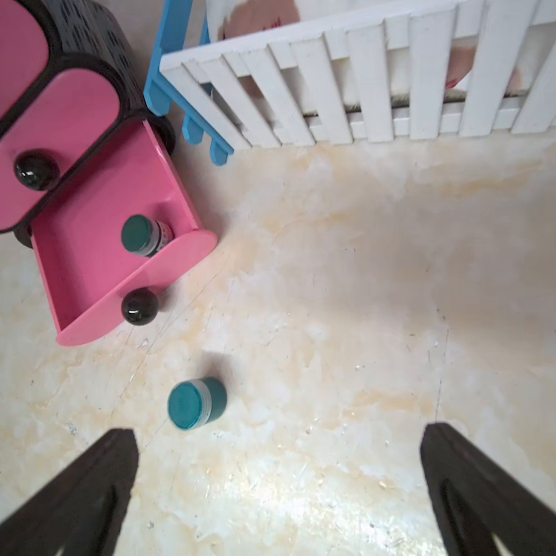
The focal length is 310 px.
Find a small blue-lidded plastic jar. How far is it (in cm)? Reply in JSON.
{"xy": [196, 402], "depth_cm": 23.1}
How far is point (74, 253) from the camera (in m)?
0.346
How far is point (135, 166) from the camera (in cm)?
33.3
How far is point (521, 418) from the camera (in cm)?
18.4
